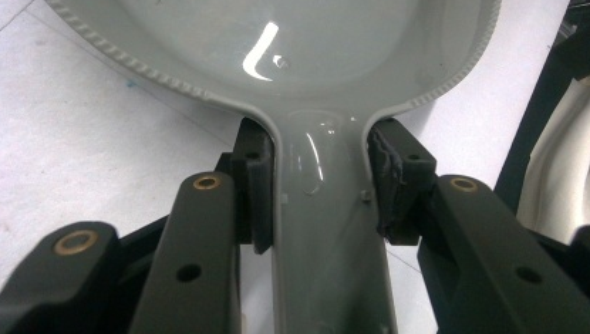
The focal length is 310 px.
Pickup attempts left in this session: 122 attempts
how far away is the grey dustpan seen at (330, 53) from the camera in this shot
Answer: 12.0 centimeters
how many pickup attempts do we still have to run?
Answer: 122 attempts
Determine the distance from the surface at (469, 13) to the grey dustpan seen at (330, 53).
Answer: 5.3 centimeters
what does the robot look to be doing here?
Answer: It's gripping a dustpan by its handle.
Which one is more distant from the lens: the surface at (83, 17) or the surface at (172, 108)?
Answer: the surface at (172, 108)
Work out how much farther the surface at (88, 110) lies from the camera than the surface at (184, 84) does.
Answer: 2.5 centimeters
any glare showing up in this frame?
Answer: Yes, a few bright reflections
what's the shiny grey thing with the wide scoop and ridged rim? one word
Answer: Dustpan
